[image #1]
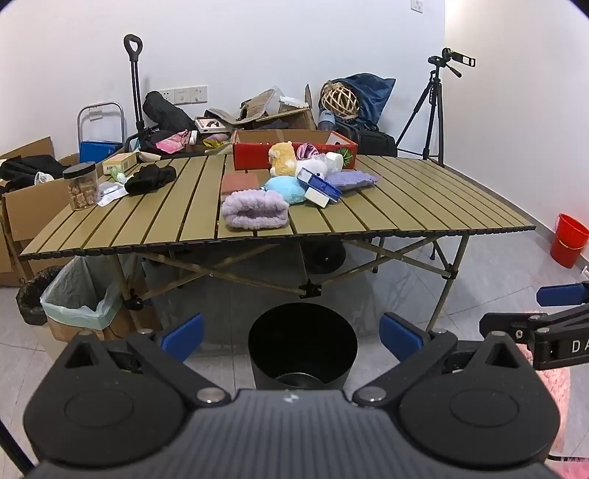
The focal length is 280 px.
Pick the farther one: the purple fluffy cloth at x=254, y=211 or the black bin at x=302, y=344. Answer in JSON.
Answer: {"estimate": "black bin"}
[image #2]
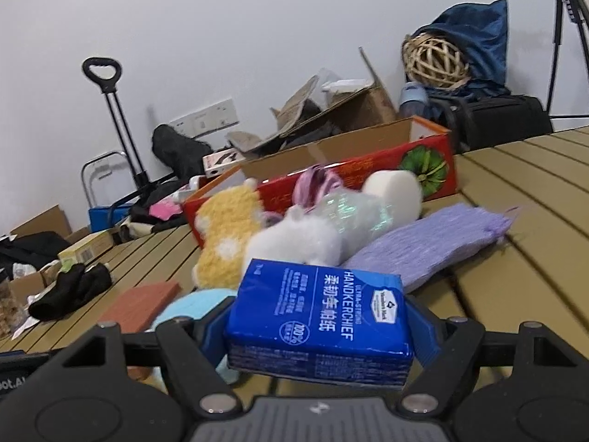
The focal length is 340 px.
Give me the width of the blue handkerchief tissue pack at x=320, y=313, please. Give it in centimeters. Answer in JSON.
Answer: {"estimate_cm": 6.3}
